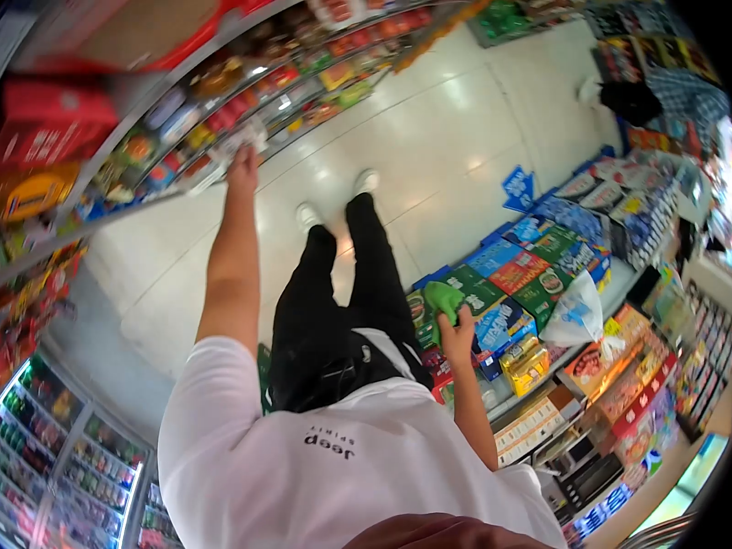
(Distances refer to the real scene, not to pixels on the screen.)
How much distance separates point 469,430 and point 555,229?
126.2 cm

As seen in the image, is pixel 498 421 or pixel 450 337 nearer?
pixel 450 337

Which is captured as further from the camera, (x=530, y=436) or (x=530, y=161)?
(x=530, y=161)

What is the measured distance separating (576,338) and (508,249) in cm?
61.7

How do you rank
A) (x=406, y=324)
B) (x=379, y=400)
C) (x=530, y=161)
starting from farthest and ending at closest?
(x=530, y=161), (x=406, y=324), (x=379, y=400)

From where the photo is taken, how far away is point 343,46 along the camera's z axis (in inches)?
16.10

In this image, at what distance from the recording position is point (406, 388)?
403 mm

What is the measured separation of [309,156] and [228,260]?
1004 mm

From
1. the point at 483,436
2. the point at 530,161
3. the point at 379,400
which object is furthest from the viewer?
the point at 530,161

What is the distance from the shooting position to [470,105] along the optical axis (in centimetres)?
120.0

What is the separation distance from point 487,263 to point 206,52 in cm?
142.5

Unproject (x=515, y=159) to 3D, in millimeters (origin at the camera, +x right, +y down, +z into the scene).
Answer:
(902, -673, 1399)

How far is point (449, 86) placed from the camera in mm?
1134

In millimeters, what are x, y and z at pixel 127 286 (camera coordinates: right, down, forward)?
(-1244, 58, 1082)

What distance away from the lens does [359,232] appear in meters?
1.014

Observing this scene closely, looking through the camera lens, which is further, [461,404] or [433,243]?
[433,243]

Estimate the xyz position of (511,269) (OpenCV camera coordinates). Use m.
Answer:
(0.717, -0.026, 1.246)

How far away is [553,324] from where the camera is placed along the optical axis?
0.894 metres

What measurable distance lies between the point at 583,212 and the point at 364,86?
4.278 ft

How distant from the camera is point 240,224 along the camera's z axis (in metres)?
0.425

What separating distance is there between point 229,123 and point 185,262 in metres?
1.112

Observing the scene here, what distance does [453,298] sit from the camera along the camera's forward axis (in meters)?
0.525

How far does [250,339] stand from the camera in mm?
320
